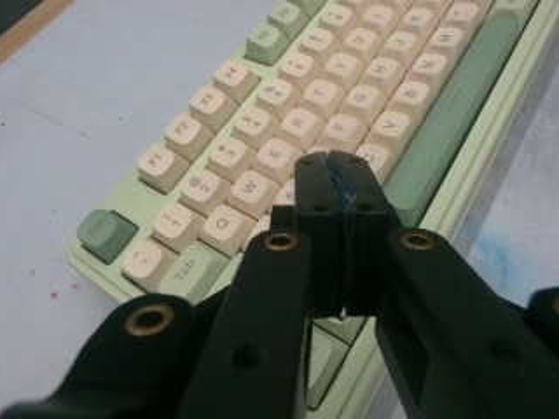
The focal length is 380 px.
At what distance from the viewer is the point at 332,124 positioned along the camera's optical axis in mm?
164

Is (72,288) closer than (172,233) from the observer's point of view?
No

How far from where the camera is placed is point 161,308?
0.219ft

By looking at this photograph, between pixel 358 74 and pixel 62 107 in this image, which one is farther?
pixel 62 107

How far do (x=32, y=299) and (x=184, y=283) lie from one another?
11.1 centimetres

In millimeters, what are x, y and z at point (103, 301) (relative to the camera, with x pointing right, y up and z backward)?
(-85, -45, -192)

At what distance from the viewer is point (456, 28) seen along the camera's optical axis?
6.77 inches

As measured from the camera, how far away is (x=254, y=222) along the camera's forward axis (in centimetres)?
15.5

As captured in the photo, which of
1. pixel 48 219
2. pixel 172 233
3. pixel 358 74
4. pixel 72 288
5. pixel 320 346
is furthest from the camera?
pixel 48 219

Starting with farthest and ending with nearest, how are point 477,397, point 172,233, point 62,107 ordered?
1. point 62,107
2. point 172,233
3. point 477,397

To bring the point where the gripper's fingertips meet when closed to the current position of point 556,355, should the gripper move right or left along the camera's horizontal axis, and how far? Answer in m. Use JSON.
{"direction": "right", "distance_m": 0.030}

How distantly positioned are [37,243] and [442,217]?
0.710 ft

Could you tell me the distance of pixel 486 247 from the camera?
0.15 m

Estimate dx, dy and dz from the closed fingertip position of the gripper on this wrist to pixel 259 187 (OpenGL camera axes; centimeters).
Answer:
(-2.1, 0.4, -5.1)

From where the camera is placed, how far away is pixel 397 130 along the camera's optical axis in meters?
0.15

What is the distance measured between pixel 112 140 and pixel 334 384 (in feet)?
0.68

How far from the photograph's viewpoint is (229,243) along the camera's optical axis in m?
0.15

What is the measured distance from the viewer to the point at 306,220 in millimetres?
85

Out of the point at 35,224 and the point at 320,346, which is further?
the point at 35,224

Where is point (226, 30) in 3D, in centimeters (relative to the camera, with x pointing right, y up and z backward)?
(-3.8, 12.9, -27.7)

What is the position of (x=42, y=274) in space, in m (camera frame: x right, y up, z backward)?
(-0.126, -0.035, -0.211)

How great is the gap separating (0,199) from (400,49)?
256 mm

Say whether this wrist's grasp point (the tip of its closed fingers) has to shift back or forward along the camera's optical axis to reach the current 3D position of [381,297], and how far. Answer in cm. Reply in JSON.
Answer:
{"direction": "back", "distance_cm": 2.3}

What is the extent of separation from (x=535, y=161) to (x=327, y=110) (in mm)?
95

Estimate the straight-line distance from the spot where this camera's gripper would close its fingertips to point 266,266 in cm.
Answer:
4.1

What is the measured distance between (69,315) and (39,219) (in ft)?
0.24

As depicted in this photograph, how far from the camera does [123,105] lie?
0.27 metres
